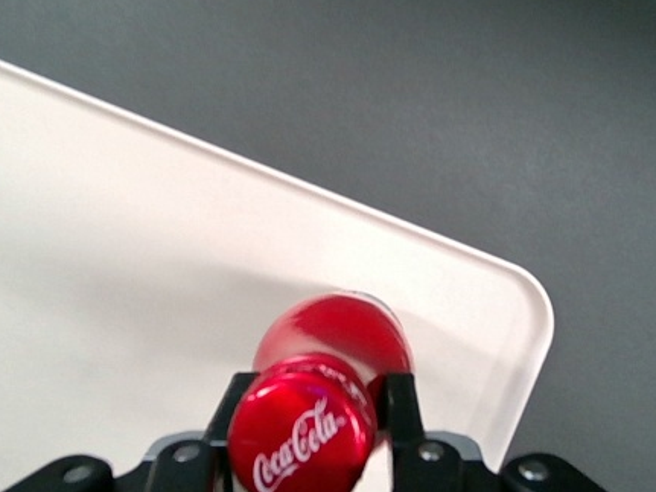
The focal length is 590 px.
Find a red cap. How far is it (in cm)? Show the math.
Pixel: (303, 427)
Opposite edges: (246, 396), (363, 469)
Size in the image = sqrt((363 - 246)^2 + (469 - 396)^2) = 138 px
Actual size ≈ 2.7 cm
Depth = focal length * actual size / size in the image = 590 * 2.7 / 138 = 11.5 cm
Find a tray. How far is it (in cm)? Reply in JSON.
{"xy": [76, 267], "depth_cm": 32.6}
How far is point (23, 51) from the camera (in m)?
0.323
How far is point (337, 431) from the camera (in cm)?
11.2
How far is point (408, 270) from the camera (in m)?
0.332
